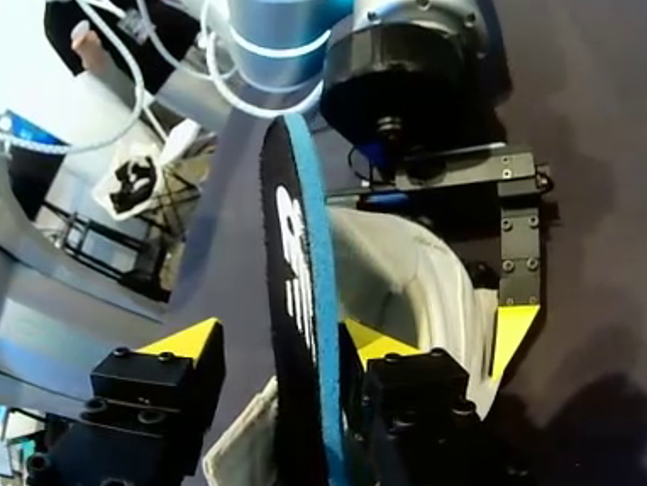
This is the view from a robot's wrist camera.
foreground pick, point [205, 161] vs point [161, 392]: point [161, 392]
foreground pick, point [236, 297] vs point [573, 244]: point [573, 244]
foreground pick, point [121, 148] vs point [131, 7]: point [131, 7]
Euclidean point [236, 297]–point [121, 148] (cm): 257.2
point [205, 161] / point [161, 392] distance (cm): 257.1
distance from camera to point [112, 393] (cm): 7.5
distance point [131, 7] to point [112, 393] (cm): 133.3
